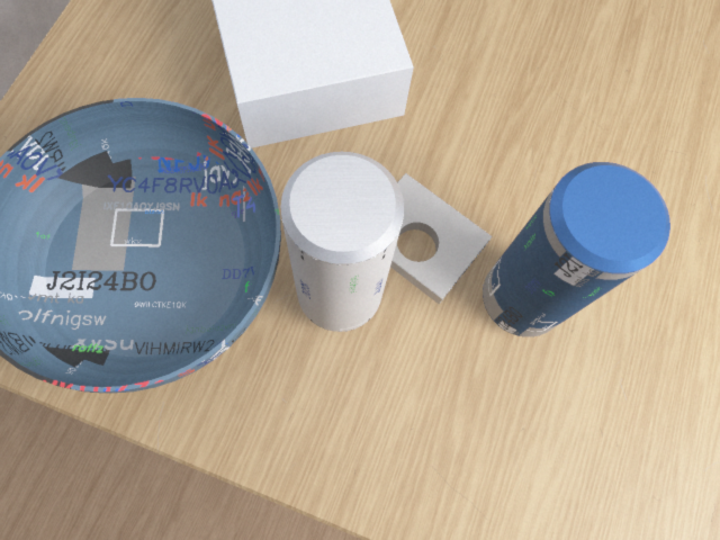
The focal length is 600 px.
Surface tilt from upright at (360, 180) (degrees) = 90
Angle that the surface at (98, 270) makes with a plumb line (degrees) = 90
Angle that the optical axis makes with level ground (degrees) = 71
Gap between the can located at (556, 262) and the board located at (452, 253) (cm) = 1.2
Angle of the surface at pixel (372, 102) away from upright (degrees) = 0
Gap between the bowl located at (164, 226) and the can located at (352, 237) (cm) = 0.8
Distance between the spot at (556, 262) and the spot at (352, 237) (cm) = 9.4
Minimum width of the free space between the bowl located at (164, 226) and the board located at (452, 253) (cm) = 5.1
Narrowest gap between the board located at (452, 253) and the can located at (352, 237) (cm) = 0.7
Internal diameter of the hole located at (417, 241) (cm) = 2.7
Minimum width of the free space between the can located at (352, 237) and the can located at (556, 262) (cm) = 6.4
